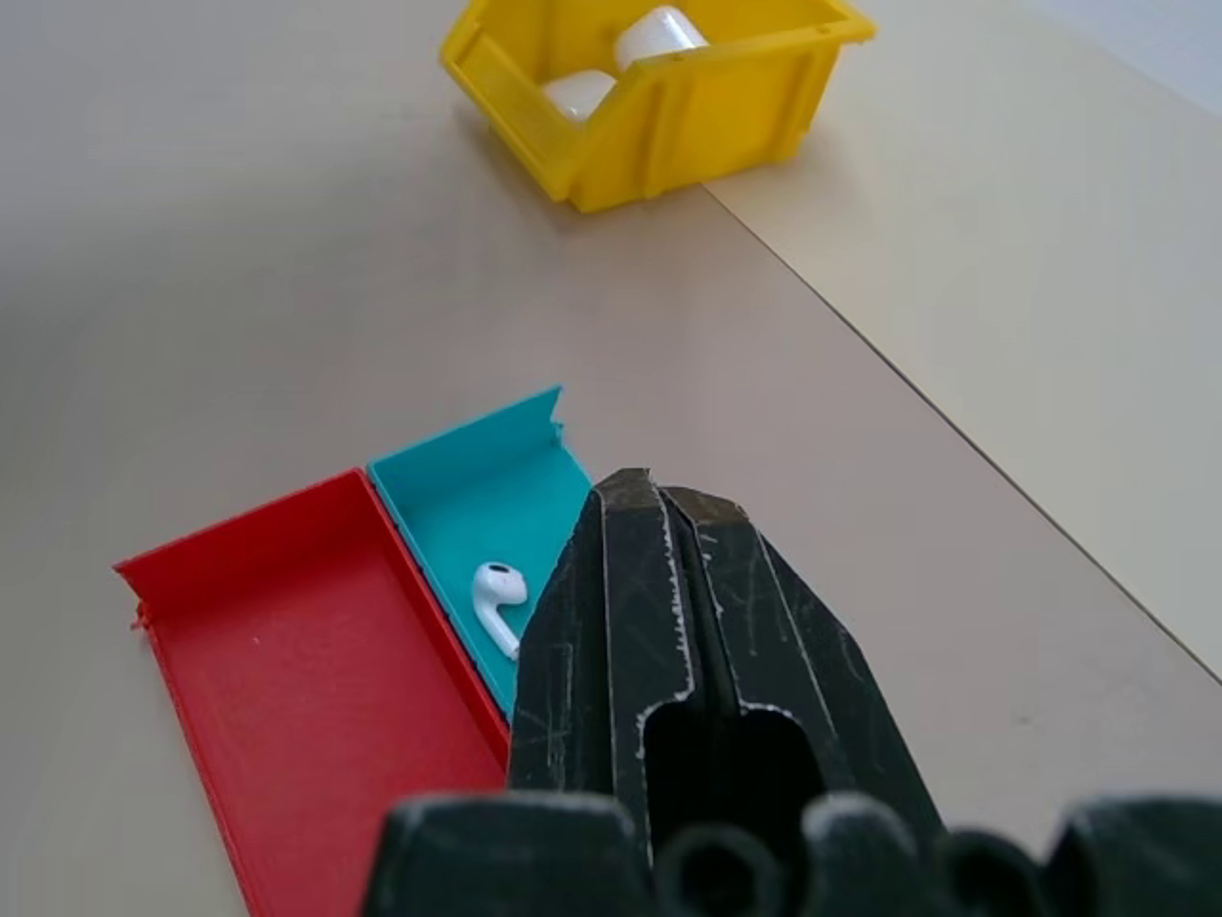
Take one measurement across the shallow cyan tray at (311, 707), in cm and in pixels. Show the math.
True size: about 7.8 cm
Edge pixels: (194, 755), (461, 648)
Apparent size = sqrt((461 - 194)^2 + (755 - 648)^2) = 288 px
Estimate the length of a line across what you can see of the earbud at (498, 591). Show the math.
True size: about 2.4 cm
Edge pixels: (492, 637), (503, 563)
Apparent size = sqrt((503 - 492)^2 + (637 - 563)^2) = 75 px
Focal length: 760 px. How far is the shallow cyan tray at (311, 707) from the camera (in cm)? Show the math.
Depth = focal length * true size / apparent size = 760 * 7.8 / 288 = 20.6 cm
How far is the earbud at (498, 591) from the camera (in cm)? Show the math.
Depth = focal length * true size / apparent size = 760 * 2.4 / 75 = 24.3 cm
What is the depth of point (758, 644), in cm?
6.3
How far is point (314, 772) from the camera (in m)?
0.204
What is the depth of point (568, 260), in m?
0.336
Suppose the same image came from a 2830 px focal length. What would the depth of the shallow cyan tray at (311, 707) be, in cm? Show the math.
Depth = focal length * true size / apparent size = 2830 * 7.8 / 288 = 76.6 cm
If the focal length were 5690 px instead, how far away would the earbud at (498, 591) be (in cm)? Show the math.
Depth = focal length * true size / apparent size = 5690 * 2.4 / 75 = 182.1 cm
